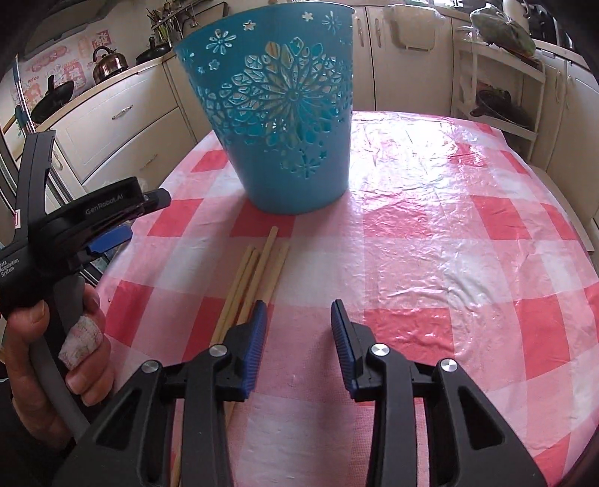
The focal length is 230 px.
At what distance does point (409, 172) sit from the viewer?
20.7 centimetres

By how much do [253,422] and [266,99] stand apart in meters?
0.18

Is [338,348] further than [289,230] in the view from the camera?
No

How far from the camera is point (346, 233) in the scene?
170mm

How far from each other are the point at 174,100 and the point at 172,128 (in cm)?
19.2

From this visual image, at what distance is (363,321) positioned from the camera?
0.412 feet

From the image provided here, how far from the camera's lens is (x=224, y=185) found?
0.24 meters

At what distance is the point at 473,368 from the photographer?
89 millimetres

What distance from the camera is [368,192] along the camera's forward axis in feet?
0.65

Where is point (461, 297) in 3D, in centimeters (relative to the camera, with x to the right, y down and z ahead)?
(10.4, 3.0, 11.9)

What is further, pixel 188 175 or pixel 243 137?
pixel 188 175

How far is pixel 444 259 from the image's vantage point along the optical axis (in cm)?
14.0

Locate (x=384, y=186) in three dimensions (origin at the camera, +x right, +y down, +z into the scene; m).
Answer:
(0.078, -0.060, 0.198)

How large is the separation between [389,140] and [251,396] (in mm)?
301

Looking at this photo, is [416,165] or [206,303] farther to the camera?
[416,165]

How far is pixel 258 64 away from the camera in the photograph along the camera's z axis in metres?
0.09

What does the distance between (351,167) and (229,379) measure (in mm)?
219
